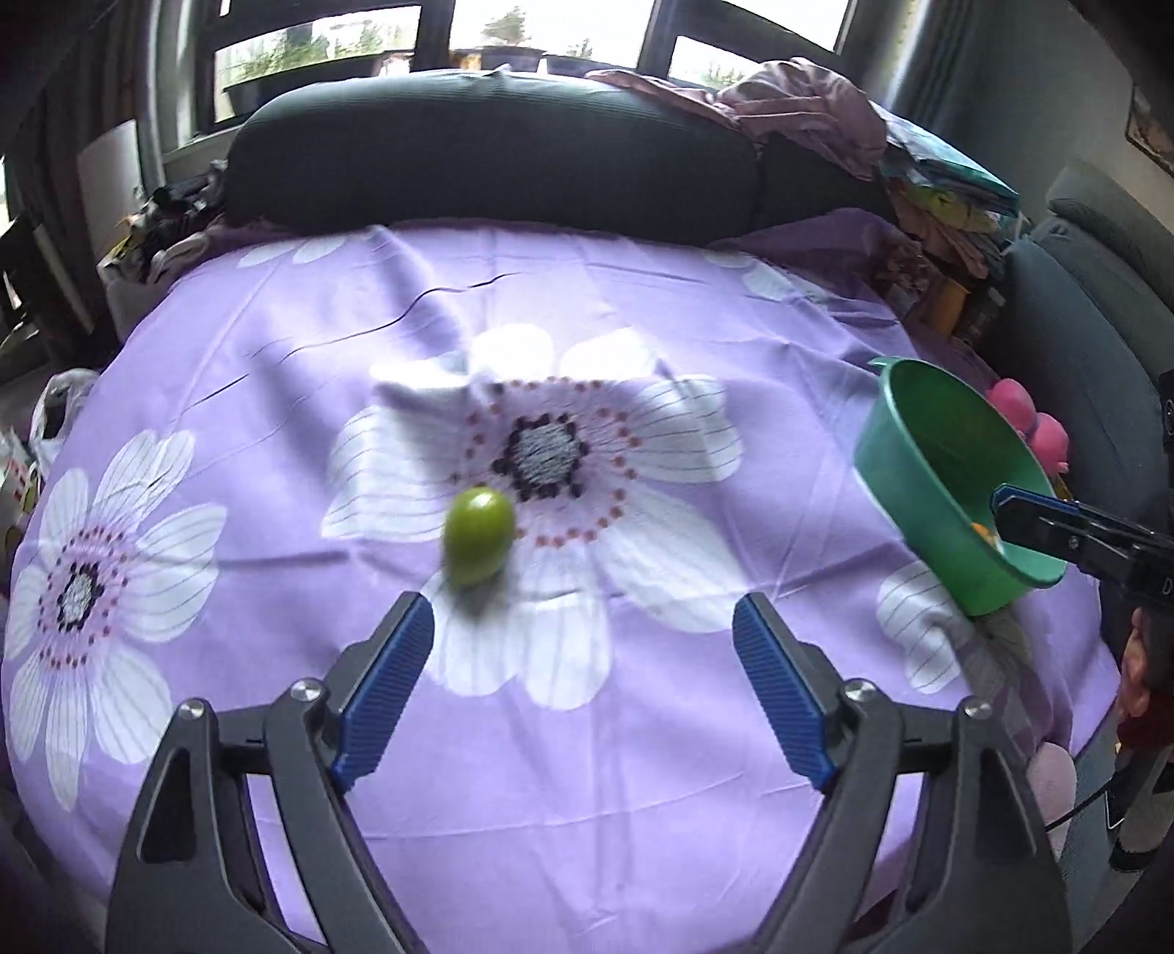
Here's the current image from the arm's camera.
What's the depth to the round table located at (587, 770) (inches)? It's roughly 5.7 inches from the lens.
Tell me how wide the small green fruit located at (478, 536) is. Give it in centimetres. Probably around 3.3 centimetres.
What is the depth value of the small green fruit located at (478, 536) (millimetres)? About 185 millimetres.
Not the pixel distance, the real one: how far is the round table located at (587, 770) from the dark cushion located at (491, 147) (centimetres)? Roughly 59.7 centimetres in a straight line.
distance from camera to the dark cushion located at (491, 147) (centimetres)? That's 42.6 centimetres.
